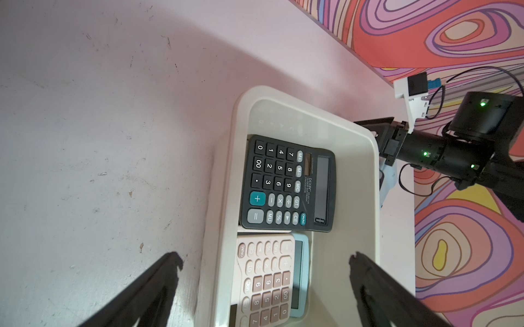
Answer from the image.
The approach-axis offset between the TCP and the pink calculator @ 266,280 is 0.097m.
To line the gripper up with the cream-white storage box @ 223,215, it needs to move 0.029m to the left.
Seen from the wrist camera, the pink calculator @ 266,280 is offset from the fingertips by 0.005m to the right.
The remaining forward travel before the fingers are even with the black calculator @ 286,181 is 0.160m.
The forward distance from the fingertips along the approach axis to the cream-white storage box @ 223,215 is 0.042m.
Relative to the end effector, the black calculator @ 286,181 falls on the right.
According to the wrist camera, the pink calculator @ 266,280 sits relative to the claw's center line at 0.171m down.
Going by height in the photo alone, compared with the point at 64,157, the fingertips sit lower.
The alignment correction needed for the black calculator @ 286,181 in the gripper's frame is 0.033m to the right and 0.056m down.
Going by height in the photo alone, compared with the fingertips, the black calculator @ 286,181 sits higher.
